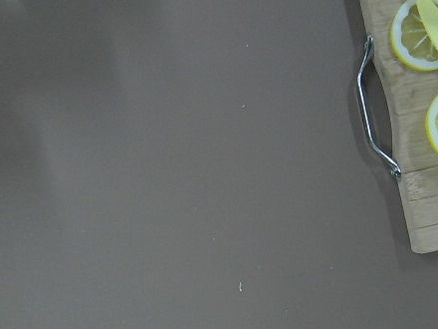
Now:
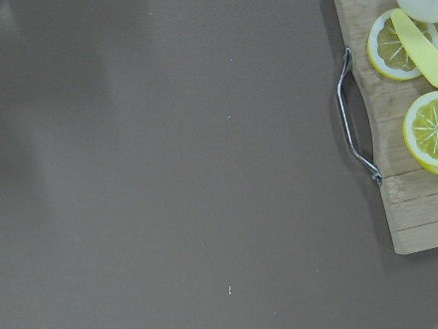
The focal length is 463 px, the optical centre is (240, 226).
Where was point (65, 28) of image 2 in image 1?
[72, 8]
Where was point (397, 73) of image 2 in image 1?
[421, 63]
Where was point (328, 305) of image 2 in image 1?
[341, 304]
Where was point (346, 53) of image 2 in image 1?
[368, 41]
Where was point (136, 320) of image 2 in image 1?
[143, 316]
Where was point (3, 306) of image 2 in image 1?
[5, 299]
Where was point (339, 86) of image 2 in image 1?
[360, 75]
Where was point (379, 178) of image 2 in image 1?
[398, 174]
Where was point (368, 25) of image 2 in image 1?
[392, 12]
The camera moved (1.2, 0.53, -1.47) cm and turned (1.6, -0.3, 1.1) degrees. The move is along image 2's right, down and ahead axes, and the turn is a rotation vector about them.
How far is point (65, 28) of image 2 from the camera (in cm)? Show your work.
Match in image 1: (72, 8)
Lens distortion: small
With the camera's turn undone = (72, 8) rotated by (-1.6, 0.3, -1.1) degrees = (73, 27)
Parallax in x = 73 - 65 = 8 px, too small to triangulate
Estimated depth ≈ 38.9 cm
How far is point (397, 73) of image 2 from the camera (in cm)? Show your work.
Match in image 1: (421, 63)
Lens distortion: small
With the camera's turn undone = (421, 63) rotated by (-1.6, 0.3, -1.1) degrees = (419, 74)
Parallax in x = 419 - 397 = 22 px
Pixels from centre = 419 - 240 = 179 px
Depth = (focal length · move right - pixels from centre · move ahead) / parallax = (463 · 1.2 - 179 · (-1.47)) / 22 = (555.6 - (-263.13)) / 22 = 818.73 / 22 = 37.2 cm
